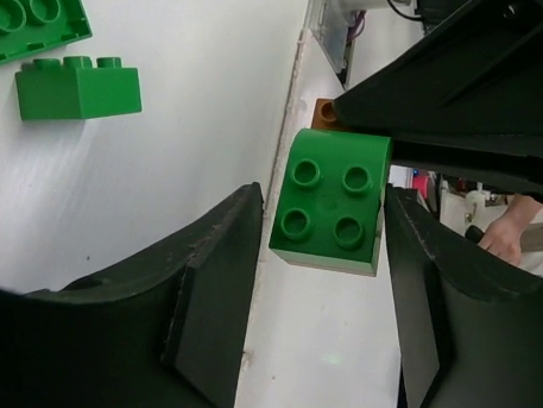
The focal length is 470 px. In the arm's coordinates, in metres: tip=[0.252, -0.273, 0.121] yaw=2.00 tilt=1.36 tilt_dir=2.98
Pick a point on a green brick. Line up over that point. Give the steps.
Green brick: at (69, 90)
Spot straight below the gripper: (320, 196)
Gap right in the picture ~ -0.015 m
Gap up in the picture ~ 0.039 m
Picture right, in the arm's axes = (cos(yaw), sin(yaw)) = (cos(2.00), sin(2.00)) = (-0.416, 0.909)
Picture up, in the arm's axes = (-sin(yaw), cos(yaw)) = (-0.909, -0.416)
Move = gap right * picture right + gap up * picture up = -0.015 * (-0.416, 0.909) + 0.039 * (-0.909, -0.416) = (-0.029, -0.030) m
New position = tip + move = (0.252, -0.273) + (-0.029, -0.030) = (0.223, -0.303) m
Length of the move = sqrt((-0.029)**2 + (-0.030)**2) = 0.042 m
Lined up before moving (within 0.02 m)? 0.042 >= 0.02, so no
